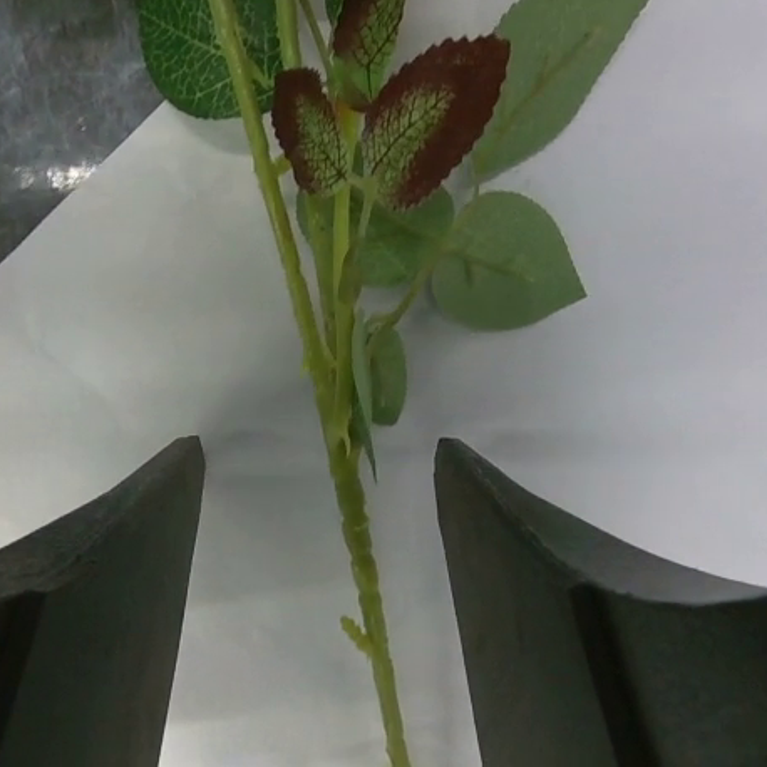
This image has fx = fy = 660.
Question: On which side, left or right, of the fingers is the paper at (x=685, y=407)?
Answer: Right

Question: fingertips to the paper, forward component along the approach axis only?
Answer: About 0.016 m

